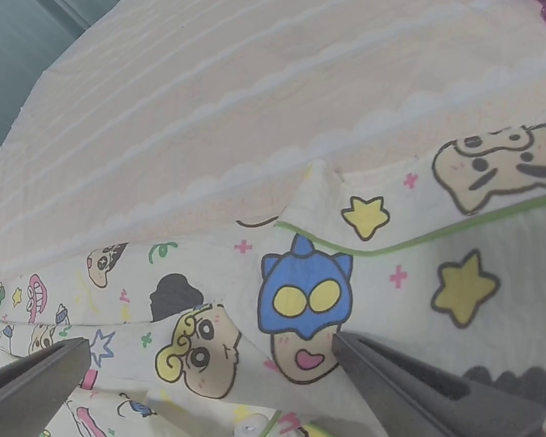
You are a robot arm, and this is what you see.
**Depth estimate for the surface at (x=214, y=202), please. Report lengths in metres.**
Approx. 0.163 metres.

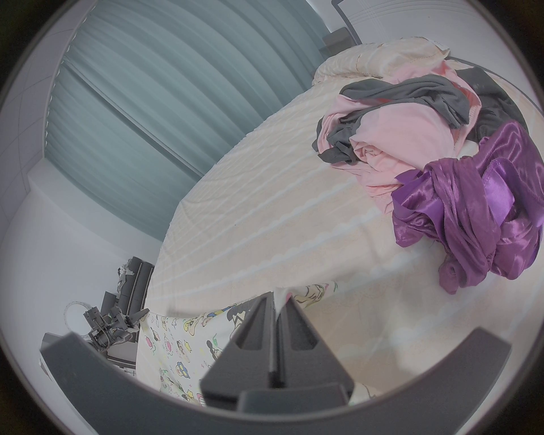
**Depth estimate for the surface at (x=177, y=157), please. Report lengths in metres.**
Approx. 1.204 metres.

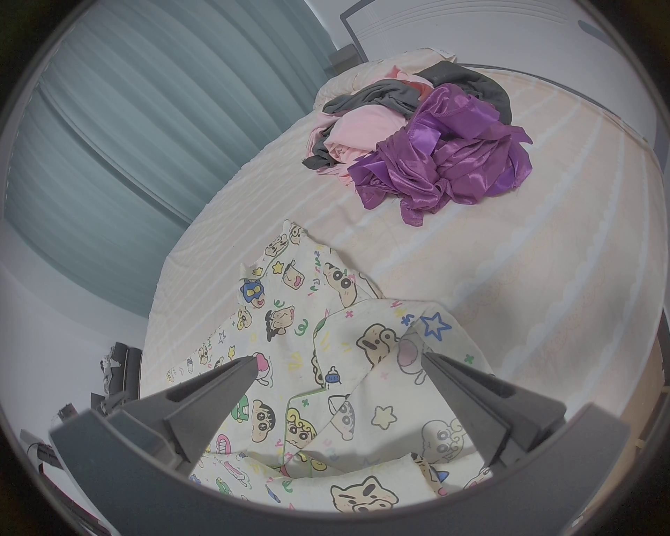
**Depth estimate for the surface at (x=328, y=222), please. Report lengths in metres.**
Approx. 0.286 metres.

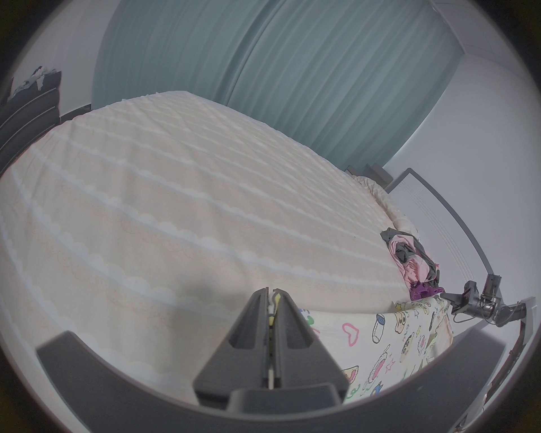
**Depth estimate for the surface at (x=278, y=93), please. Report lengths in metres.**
Approx. 0.920 metres.

